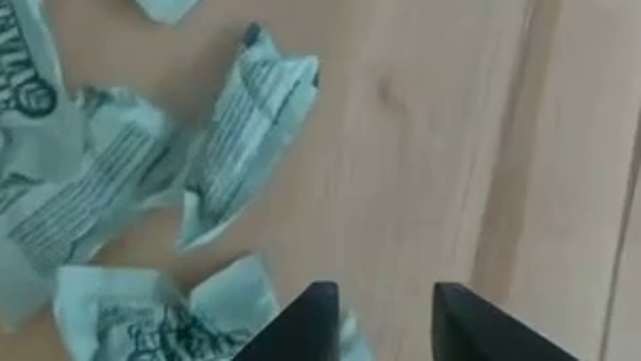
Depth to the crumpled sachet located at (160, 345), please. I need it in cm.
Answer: 14.4 cm
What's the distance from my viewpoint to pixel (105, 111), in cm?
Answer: 15.1 cm
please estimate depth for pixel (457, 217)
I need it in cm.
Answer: 18.1 cm
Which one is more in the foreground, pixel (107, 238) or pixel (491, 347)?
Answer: Pixel (491, 347)
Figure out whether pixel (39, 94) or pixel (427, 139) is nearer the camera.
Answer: Pixel (39, 94)
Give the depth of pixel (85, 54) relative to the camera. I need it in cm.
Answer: 15.8 cm
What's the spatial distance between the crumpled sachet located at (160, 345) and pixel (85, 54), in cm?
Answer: 6.7 cm
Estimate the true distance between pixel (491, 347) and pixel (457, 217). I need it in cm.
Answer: 10.3 cm
